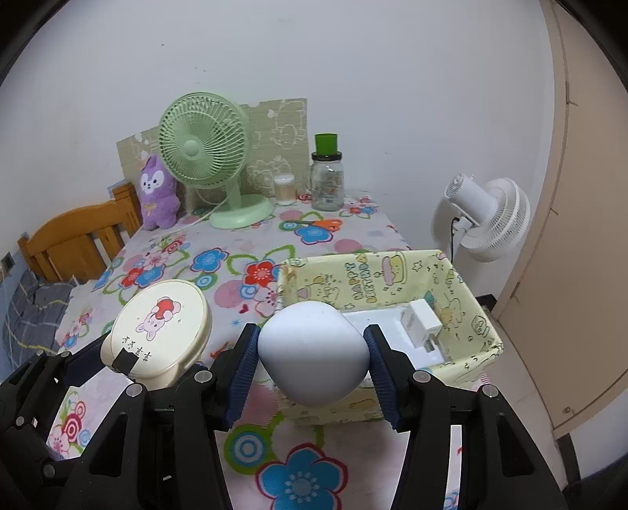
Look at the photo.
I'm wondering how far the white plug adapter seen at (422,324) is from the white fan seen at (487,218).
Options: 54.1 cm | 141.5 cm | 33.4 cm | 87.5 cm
54.1 cm

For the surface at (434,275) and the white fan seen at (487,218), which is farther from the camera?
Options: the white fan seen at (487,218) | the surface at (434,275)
the white fan seen at (487,218)

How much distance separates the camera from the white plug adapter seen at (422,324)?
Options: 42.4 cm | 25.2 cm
25.2 cm

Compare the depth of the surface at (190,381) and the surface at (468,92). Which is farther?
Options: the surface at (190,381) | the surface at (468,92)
the surface at (468,92)

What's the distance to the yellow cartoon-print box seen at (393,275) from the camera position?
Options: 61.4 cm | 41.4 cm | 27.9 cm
27.9 cm

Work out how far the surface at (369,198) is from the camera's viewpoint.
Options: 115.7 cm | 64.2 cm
64.2 cm

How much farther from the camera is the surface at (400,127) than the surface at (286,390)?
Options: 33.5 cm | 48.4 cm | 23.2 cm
48.4 cm

